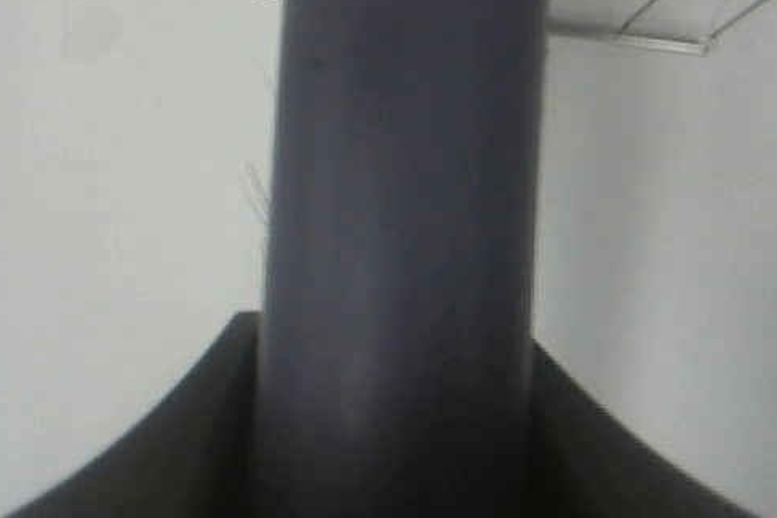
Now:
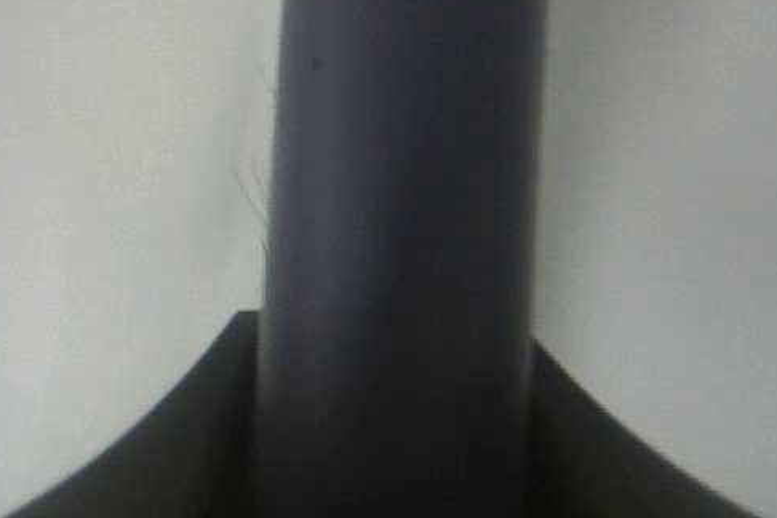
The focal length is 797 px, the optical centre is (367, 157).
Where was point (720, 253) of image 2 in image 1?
hidden
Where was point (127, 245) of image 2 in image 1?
[131, 400]
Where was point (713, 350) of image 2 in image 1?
hidden
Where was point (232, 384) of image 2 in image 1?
on the gripper
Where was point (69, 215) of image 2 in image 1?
[97, 381]
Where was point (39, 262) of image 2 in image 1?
[77, 413]
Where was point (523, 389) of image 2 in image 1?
on the gripper
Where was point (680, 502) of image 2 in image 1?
on the gripper
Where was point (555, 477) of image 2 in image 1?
on the gripper
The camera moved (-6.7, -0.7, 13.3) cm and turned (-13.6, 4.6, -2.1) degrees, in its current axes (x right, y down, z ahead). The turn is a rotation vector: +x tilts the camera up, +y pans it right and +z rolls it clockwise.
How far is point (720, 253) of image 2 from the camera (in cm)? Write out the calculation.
Same point in image 1: hidden, so can't triangulate
Depth: about 22.8 cm
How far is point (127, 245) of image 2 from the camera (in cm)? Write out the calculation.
Same point in image 1: (131, 400)
Lens distortion: small
With the camera's turn undone = (131, 400) rotated by (13.6, -4.6, 2.1) degrees = (66, 198)
Shift in x = 66 - 127 = -61 px
Pixels from centre = 66 - 367 = -301 px
Depth = (focal length * move right - pixels from centre * move ahead) / shift = (797 * (-6.7) - (-301) * 13.3) / (-61) = (-5339.9 - (-4003.3)) / (-61) = -1336.6 / (-61) = 21.9 cm
